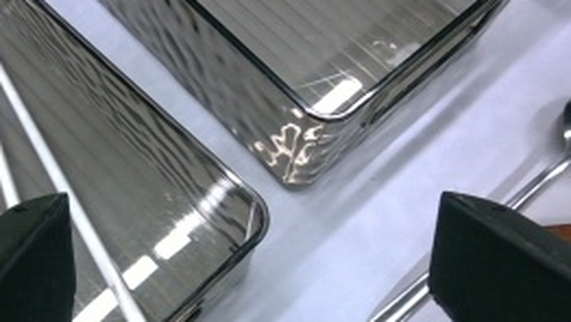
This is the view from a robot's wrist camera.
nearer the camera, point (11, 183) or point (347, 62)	Point (11, 183).
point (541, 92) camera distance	11.1in.
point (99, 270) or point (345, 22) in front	Point (99, 270).
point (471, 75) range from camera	11.1in.
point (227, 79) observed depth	8.1in.
